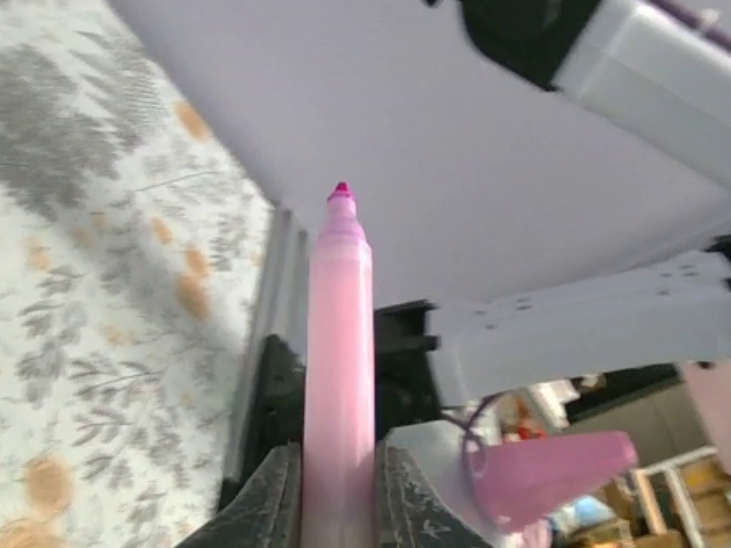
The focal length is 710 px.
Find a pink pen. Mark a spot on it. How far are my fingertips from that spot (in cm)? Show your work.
Where the fingertips would meet: pixel (346, 464), depth ≈ 14.9 cm
Pink pen: pixel (340, 437), depth ≈ 13.6 cm
Forward = object depth - fingertip depth = 13.6 - 14.9 = -1.3 cm
Right of the fingertips ≈ -0.1 cm
Down from the fingertips ≈ -0.7 cm
Distance = sqrt(forward^2 + right^2 + down^2) = sqrt((-1.3)^2 + (-0.1)^2 + (-0.7)^2) = 1.5 cm
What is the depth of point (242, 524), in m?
0.10
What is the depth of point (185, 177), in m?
0.60
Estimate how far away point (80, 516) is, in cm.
36.0
